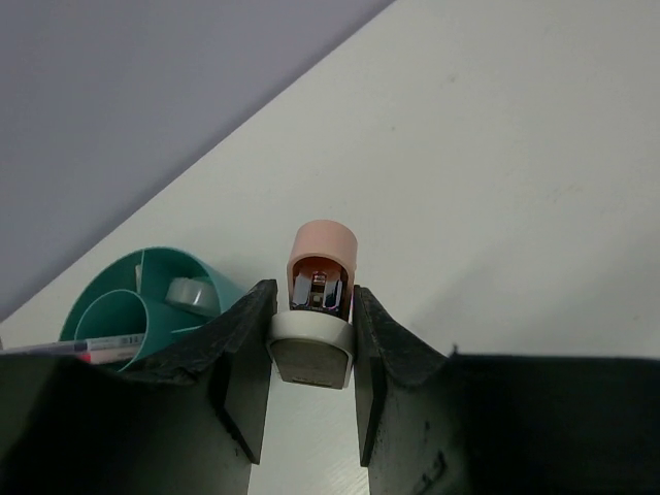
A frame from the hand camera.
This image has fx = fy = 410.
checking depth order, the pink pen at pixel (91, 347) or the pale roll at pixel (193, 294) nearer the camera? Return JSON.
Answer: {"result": "pink pen"}
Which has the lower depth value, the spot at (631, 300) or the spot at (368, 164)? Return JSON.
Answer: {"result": "spot at (631, 300)"}
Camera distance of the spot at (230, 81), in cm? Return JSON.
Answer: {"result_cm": 44.7}
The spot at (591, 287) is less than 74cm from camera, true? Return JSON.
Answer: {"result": true}
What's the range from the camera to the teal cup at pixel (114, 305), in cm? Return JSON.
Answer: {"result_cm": 29.9}
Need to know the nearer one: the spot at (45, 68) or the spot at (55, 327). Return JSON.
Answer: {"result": "spot at (45, 68)"}
